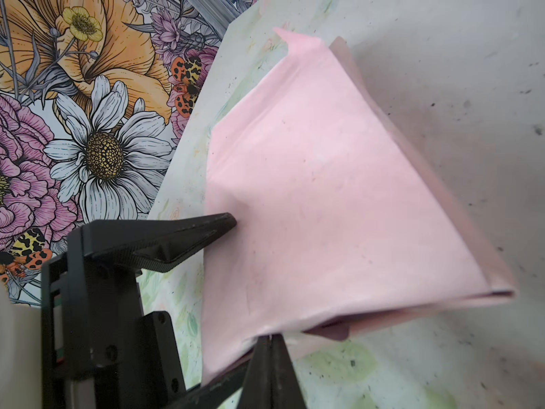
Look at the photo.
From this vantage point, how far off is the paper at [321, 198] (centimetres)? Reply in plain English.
The z-distance from the camera to the paper at [321, 198] is 10.5 centimeters.
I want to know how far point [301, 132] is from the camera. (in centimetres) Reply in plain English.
Along the camera's viewing axis, point [301, 132] is 13.5 centimeters out.
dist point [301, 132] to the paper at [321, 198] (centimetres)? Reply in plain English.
The actual distance between point [301, 132] and the paper at [321, 198] is close to 4.7 centimeters.
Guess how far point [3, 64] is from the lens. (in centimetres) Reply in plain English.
Point [3, 64] appears at a camera distance of 44.7 centimeters.
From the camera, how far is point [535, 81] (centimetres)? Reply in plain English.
Seen from the camera, point [535, 81] lies at a depth of 13.0 centimeters.
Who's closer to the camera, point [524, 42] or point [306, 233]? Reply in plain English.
Comparing how far point [524, 42] and point [306, 233] are from the camera, the nearer is point [306, 233].
